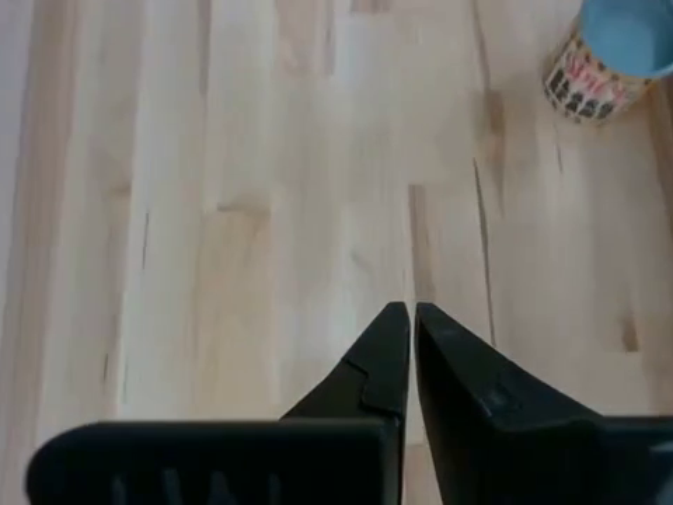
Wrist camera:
**Question:** What depth does the camera see the point at 117,222 at?
**Answer:** 29.9 cm

**Question:** Relative to the camera, is the point at 138,82 farther off than the point at 491,251? (Y/N)
**Answer:** Y

**Question:** How far apart, point to point, are the point at 398,28 and the point at 77,160?
**Answer:** 23.2 cm

**Question:** Tell me the distance from the viewpoint to the point at 572,372.
**Answer:** 25.5 cm

**Question:** How far away from the viewer does the point at 581,211 sit?
**Answer:** 27.5 cm

**Question:** quick q: the point at 398,28 under 10 cm from the cam? (Y/N)
**Answer:** N

